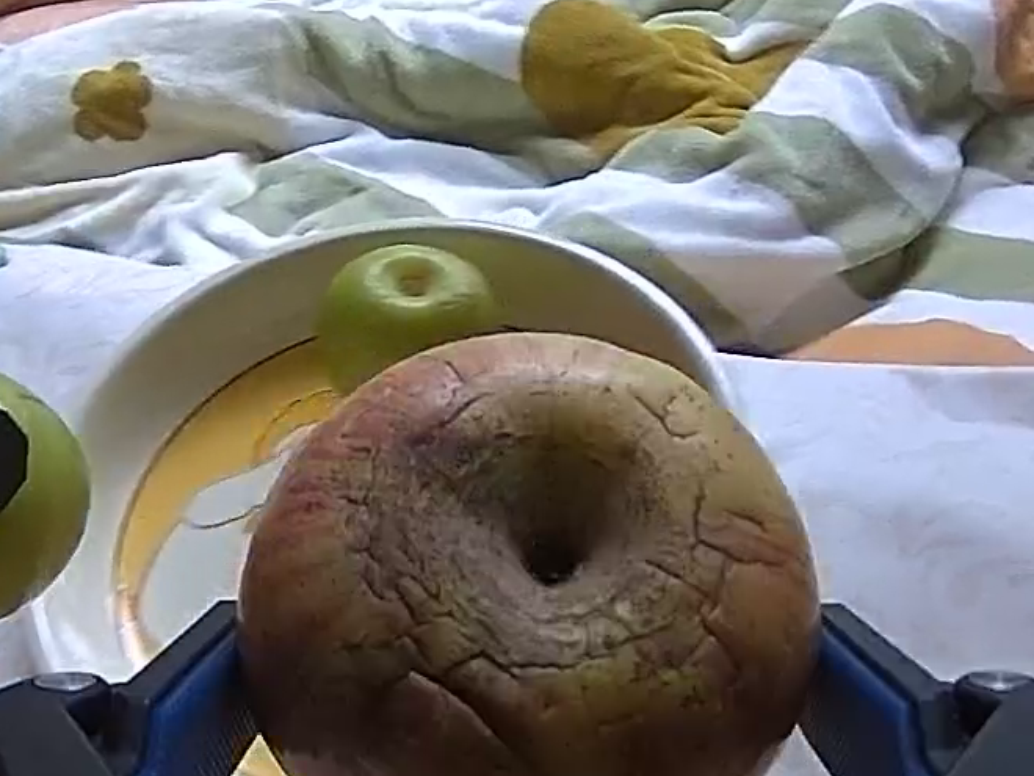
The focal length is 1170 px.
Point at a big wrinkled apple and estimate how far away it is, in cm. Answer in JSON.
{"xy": [528, 609], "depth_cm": 10.4}
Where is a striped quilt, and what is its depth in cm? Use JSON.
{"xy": [912, 77], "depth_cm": 66.2}
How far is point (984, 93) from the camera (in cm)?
69.2
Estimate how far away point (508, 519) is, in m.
0.111
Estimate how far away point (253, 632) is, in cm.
11.0
